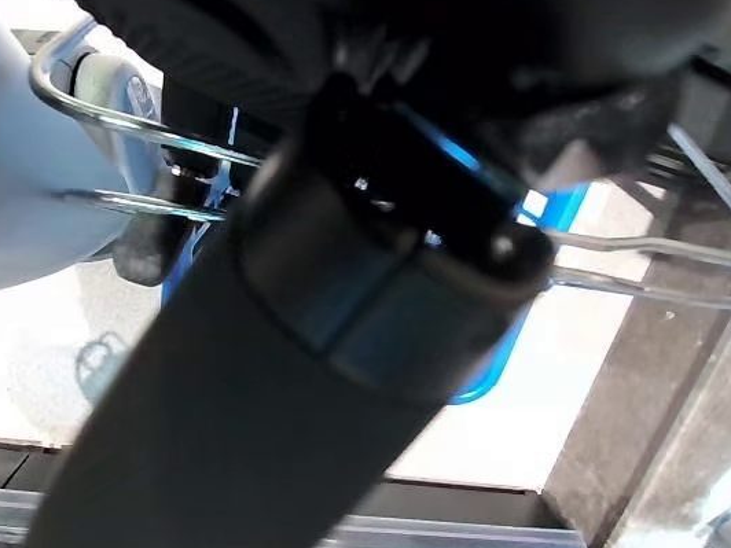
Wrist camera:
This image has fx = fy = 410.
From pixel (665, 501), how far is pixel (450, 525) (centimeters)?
Roughly 30.7 cm
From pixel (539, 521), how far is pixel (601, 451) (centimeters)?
Roughly 15.7 cm
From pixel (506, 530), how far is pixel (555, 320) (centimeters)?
Roughly 32.3 cm
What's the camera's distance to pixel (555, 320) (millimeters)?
Roughly 654 mm
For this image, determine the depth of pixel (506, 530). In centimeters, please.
Roughly 62.6 cm
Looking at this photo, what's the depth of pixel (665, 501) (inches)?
Roughly 23.8 in
